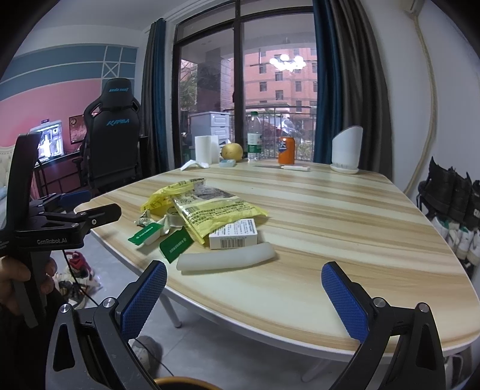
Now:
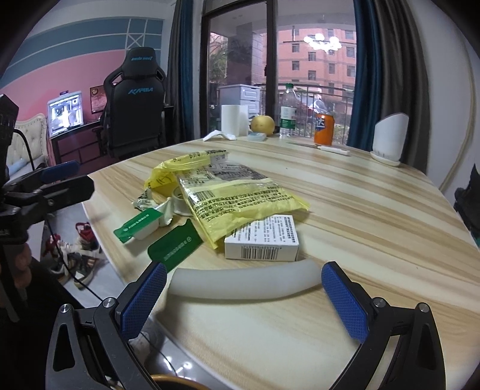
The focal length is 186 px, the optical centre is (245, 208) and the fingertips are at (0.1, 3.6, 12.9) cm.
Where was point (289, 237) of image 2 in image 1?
[250, 231]
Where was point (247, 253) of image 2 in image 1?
[224, 243]
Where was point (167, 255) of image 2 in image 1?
[171, 249]
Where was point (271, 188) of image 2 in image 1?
[238, 202]
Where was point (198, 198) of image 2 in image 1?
[189, 211]
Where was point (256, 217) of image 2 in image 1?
[228, 221]
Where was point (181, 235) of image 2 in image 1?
[179, 237]
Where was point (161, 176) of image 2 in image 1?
[154, 201]
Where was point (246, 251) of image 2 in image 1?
[224, 242]
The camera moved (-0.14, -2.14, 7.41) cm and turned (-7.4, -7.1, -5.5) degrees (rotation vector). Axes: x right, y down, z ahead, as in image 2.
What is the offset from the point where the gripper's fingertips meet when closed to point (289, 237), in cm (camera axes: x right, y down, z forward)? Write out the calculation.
Same point in image 1: (250, 231)
Lens distortion: small
Without the rotation = (250, 231) rotated by (7.4, 7.1, 5.5) degrees = (272, 208)
Disparity in y = 208 - 237 = -29 px
Pixels from centre = 208 - 208 = 0 px
Depth = (focal length * move down - pixels from centre * move ahead) / disparity = (186 * (-2.14) - 0 * 7.41) / (-29) = (-398.04 - 0) / (-29) = -398.04 / (-29) = 13.7 cm
Right of the camera = (x - centre x) * depth / focal length = (289 - 245) * 13.7 / 186 = 3.2 cm
Down from the camera = (y - centre y) * depth / focal length = (237 - 208) * 13.7 / 186 = 2.1 cm
Offset = (right, down, depth) - fingertips = (3.2, 2.1, 13.7) - (0.1, 3.6, 12.9) = (3.1, -1.5, 0.8) cm
Would the fingertips close on that exact spot? maybe
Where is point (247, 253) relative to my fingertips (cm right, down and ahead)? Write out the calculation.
Same point in image 1: (224, 243)
Lens distortion: small
Without the rotation = (224, 243) rotated by (7.4, 7.1, 5.5) degrees = (245, 217)
Disparity in y = 217 - 253 = -36 px
Pixels from centre = 217 - 208 = 9 px
Depth = (focal length * move down - pixels from centre * move ahead) / disparity = (186 * (-2.14) - 9 * 7.41) / (-36) = (-398.04 - 66.69) / (-36) = -464.73 / (-36) = 12.9 cm
Right of the camera = (x - centre x) * depth / focal length = (247 - 245) * 12.9 / 186 = 0.1 cm
Down from the camera = (y - centre y) * depth / focal length = (253 - 208) * 12.9 / 186 = 3.1 cm
Offset = (right, down, depth) - fingertips = (0.1, 3.1, 12.9) - (0.1, 3.6, 12.9) = (0.0, -0.5, 0.0) cm
Would the fingertips close on that exact spot? yes
